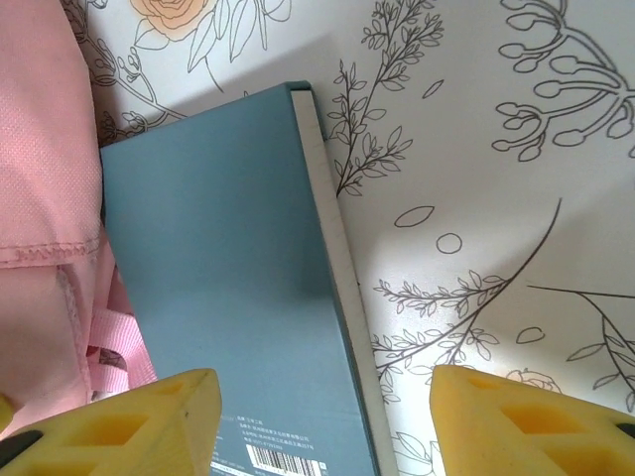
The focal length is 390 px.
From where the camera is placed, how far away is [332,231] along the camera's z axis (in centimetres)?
10.5

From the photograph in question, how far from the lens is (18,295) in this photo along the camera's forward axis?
0.419ft

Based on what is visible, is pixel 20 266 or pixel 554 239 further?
pixel 20 266

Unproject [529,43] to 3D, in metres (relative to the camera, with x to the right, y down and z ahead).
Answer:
(0.043, -0.040, 0.079)

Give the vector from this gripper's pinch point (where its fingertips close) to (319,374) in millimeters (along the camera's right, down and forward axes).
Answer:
(-1, 4, 20)

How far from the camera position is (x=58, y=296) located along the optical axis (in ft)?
0.448

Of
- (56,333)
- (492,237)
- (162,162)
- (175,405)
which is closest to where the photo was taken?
(175,405)

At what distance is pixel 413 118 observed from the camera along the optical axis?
0.308ft

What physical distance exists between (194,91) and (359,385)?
0.339 ft

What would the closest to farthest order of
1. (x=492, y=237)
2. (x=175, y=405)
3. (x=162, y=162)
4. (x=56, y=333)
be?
1. (x=175, y=405)
2. (x=492, y=237)
3. (x=162, y=162)
4. (x=56, y=333)

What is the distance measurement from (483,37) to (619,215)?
1.87 inches

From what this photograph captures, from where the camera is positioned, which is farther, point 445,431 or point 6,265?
point 6,265

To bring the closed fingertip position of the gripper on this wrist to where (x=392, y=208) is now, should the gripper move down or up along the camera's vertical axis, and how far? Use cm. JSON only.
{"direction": "up", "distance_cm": 4.3}

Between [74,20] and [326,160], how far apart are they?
0.112 m

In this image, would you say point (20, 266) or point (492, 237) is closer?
point (492, 237)

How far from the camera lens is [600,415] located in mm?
65

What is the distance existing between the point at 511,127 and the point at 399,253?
0.135 ft

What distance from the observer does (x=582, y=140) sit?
79 millimetres

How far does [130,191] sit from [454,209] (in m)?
0.104

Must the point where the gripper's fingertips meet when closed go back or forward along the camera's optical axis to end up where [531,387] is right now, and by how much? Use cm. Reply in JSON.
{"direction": "back", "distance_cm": 1.7}

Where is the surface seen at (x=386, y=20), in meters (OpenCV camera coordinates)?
(0.016, -0.051, 0.090)

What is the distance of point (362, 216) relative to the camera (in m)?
0.108

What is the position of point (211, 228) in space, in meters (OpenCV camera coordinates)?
(-0.033, -0.003, 0.116)

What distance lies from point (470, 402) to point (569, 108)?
62mm

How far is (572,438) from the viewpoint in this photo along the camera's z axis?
59 millimetres

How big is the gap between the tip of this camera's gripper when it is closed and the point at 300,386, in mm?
27

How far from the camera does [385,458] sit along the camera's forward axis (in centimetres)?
12.0
